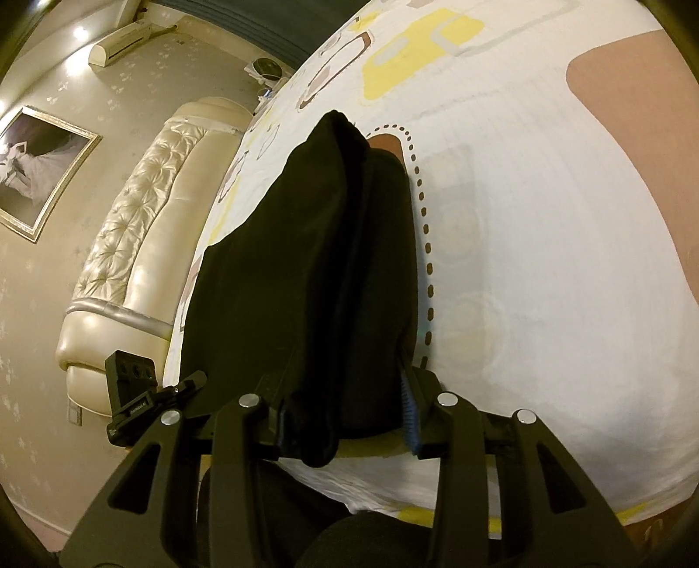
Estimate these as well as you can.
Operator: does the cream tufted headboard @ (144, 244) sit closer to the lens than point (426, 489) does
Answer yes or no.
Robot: no
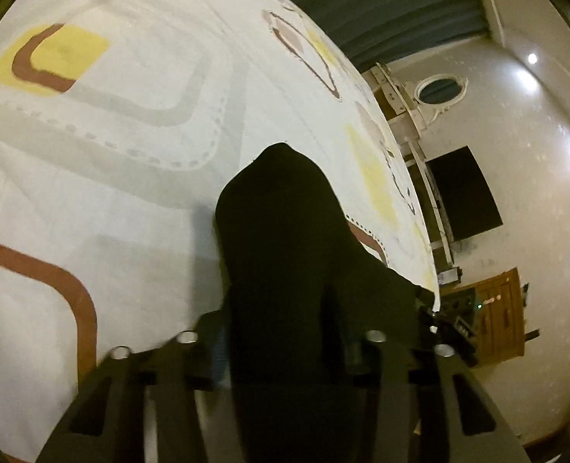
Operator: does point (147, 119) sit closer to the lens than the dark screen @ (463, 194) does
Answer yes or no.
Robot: yes
